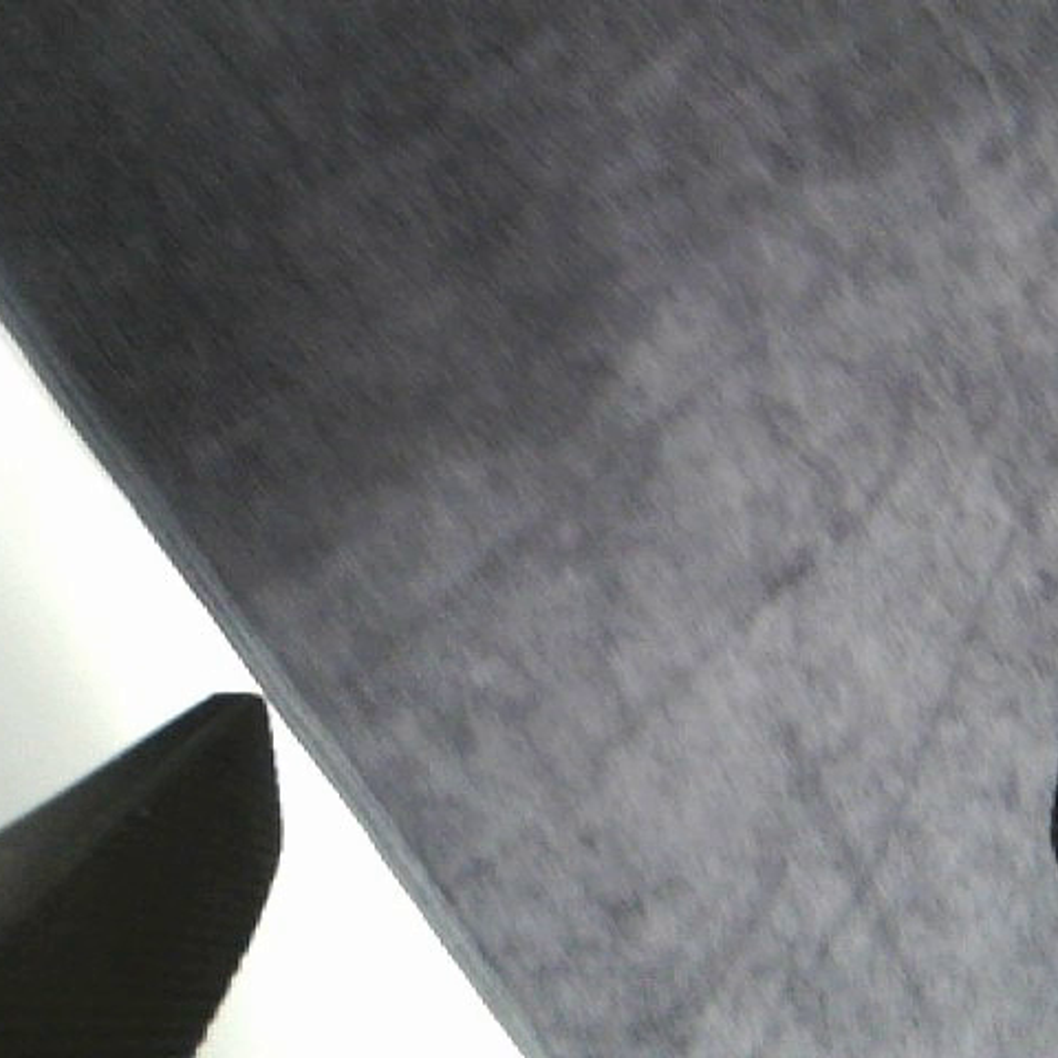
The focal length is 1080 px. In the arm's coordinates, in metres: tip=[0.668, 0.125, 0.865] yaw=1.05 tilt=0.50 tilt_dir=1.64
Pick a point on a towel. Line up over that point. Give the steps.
Towel: at (719, 508)
Where the gripper would land: (408, 565)
Gap right in the picture ≈ 0.078 m
Gap up in the picture ≈ 0.010 m
Picture right, in the arm's axes = (cos(yaw), sin(yaw)) = (cos(1.05), sin(1.05)) = (0.498, 0.867)
Picture up, in the arm's axes = (-sin(yaw), cos(yaw)) = (-0.867, 0.498)
Move = gap right · picture right + gap up · picture up = 0.078 · (0.498, 0.867) + 0.010 · (-0.867, 0.498) = (0.030, 0.073) m
Goal = tip + move = (0.668, 0.125) + (0.030, 0.073) = (0.698, 0.198) m
Length of the move = √(0.030² + 0.073²) = 0.079 m
Lined up before the move (within 0.02 m)? 0.079 ≥ 0.02, so no
